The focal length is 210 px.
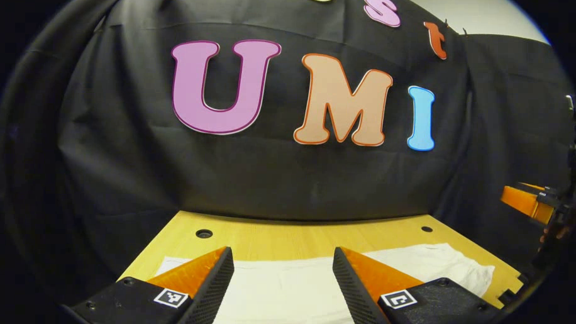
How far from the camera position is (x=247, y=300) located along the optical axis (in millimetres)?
299

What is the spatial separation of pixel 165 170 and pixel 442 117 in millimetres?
1061

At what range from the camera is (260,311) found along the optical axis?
272mm

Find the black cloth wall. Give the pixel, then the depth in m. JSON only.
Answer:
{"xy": [287, 171], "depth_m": 0.608}

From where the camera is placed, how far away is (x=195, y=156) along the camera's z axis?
1.878 feet

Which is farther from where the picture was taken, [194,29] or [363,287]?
[194,29]

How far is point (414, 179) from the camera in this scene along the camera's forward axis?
0.661 m

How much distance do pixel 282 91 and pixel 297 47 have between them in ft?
0.543

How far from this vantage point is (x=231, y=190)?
617 mm

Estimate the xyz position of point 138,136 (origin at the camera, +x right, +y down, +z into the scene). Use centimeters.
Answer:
(-50.9, -10.1, 54.5)

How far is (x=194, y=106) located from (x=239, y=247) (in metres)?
0.472

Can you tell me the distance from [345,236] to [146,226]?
80.2 cm

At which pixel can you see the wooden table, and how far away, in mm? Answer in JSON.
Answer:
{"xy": [293, 237], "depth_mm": 573}

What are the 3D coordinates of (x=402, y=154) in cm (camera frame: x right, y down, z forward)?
(40.2, -3.0, 62.9)

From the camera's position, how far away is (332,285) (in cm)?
35.7

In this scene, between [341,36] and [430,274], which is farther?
[341,36]

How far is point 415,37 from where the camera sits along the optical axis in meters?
0.523

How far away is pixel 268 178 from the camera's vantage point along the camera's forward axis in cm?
61.0

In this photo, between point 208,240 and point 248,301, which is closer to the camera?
point 248,301
